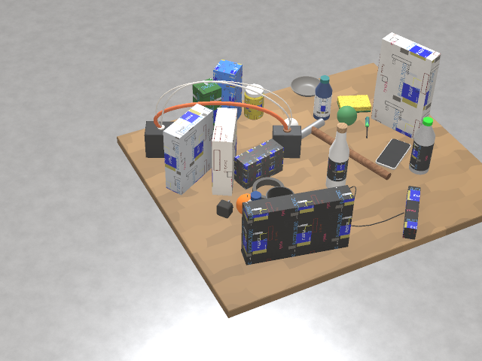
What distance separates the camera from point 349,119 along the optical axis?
2932 millimetres

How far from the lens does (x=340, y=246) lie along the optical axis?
8.345 ft

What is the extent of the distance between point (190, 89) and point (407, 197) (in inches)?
77.83

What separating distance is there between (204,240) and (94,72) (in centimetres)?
218.7

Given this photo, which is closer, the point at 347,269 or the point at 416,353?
the point at 347,269

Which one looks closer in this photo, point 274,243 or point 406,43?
point 274,243

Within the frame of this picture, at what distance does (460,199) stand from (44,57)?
2640 millimetres

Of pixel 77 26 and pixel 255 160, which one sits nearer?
pixel 255 160

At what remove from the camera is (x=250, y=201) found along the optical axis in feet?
7.91

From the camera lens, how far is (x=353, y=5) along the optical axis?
5.07m

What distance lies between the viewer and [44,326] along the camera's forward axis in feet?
10.84

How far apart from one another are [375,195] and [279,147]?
12.86 inches

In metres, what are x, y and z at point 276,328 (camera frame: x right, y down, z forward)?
(0.130, 0.548, 3.315)

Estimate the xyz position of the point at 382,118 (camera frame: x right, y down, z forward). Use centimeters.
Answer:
(46.9, -20.6, 297.4)

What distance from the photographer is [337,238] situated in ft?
8.27

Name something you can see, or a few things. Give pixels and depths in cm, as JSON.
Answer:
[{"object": "bottle", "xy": [422, 147], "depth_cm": 272.5}, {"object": "plug", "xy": [224, 208], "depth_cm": 261.0}]

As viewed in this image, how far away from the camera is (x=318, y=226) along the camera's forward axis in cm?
246.4

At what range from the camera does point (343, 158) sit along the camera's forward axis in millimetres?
2647
